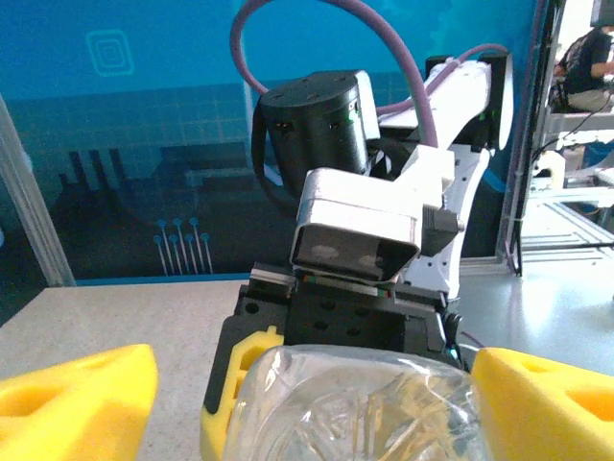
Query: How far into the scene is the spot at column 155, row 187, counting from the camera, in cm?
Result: 78.8 cm
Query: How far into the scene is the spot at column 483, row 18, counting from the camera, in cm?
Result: 63.9 cm
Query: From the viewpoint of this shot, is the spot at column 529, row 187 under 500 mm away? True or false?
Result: False
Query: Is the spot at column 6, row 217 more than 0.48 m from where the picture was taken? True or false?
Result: True
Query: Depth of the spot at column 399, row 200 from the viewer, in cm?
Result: 12.5 cm
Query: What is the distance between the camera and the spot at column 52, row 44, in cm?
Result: 67.2 cm
